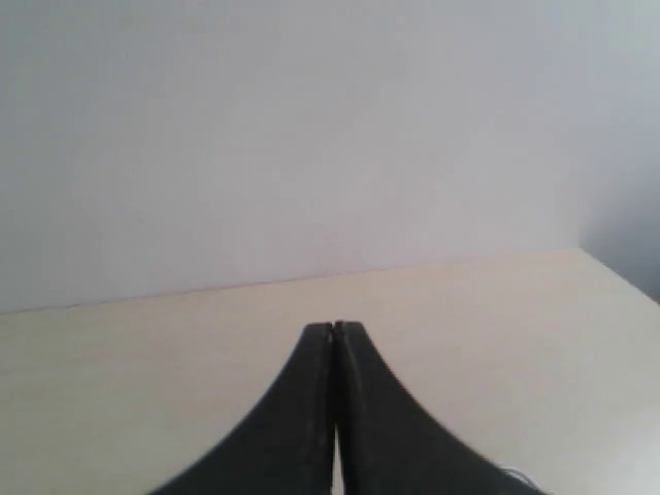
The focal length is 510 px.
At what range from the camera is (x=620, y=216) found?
3.274 feet

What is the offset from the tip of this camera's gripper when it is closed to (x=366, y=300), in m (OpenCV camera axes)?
(0.057, 0.084, 0.652)

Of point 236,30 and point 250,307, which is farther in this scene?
point 250,307

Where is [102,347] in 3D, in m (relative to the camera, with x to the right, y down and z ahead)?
(-0.267, 0.145, 0.606)

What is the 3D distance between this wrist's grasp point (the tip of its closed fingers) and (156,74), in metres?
0.462

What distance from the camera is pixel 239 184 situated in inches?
24.88

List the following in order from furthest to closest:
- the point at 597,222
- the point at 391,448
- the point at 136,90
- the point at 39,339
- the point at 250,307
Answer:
the point at 597,222, the point at 250,307, the point at 39,339, the point at 136,90, the point at 391,448

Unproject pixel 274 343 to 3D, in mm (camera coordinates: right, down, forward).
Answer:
(-69, 155, 659)

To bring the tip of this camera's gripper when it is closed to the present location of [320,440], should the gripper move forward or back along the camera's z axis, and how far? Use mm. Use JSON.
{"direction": "back", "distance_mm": 49}

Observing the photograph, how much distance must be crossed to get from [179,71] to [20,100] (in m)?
0.147

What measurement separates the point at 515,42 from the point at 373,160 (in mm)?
236

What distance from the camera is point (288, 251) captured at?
2.407 feet

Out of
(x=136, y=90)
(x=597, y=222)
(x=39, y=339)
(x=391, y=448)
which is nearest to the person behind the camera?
(x=391, y=448)

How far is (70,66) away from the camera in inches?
18.67

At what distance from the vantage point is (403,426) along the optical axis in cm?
7.4

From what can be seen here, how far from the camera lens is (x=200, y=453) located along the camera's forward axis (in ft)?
1.673

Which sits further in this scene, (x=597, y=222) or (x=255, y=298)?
(x=597, y=222)

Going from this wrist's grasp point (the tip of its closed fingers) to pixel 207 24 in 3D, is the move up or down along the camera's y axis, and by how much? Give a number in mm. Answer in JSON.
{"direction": "up", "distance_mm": 227}

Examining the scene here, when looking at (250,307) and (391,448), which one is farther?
(250,307)

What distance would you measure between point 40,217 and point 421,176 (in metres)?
0.495

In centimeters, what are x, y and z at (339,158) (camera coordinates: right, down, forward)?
(1.6, -8.8, 67.3)

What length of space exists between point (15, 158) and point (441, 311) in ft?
1.934

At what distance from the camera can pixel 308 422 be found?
75 millimetres

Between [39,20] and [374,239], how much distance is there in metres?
0.516

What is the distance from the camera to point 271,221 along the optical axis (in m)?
0.688

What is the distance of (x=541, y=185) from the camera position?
2.849 ft

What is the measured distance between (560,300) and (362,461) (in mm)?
890
